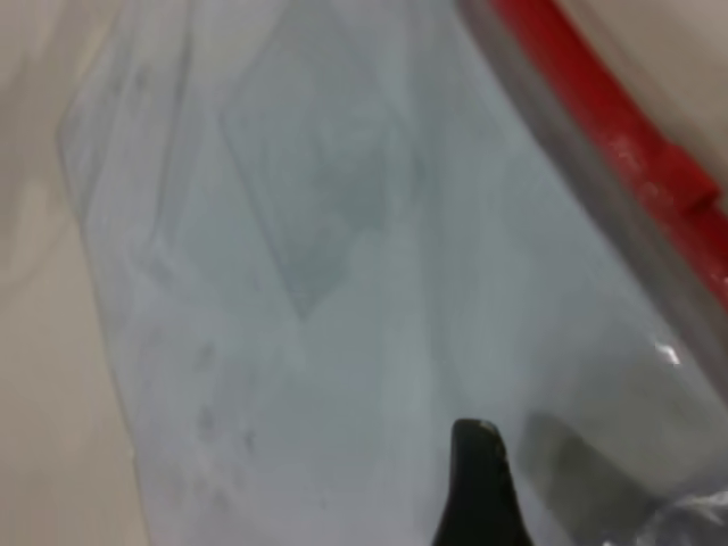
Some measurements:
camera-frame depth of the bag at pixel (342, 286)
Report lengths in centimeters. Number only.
20.6
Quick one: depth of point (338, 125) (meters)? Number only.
0.212
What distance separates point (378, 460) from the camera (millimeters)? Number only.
190
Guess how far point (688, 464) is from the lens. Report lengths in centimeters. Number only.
13.5
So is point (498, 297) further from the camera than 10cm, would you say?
yes
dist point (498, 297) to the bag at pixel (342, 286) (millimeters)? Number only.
54
